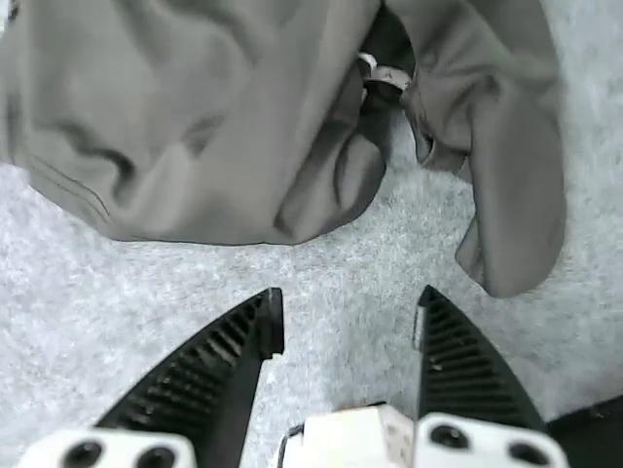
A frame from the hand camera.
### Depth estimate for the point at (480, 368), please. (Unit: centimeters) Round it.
9 cm

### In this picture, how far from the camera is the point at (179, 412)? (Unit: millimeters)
84 mm

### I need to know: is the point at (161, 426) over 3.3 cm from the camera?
yes

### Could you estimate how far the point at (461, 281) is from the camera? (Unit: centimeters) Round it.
24 cm

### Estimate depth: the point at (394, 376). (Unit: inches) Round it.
10 in

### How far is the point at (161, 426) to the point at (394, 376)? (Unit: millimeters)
191 mm

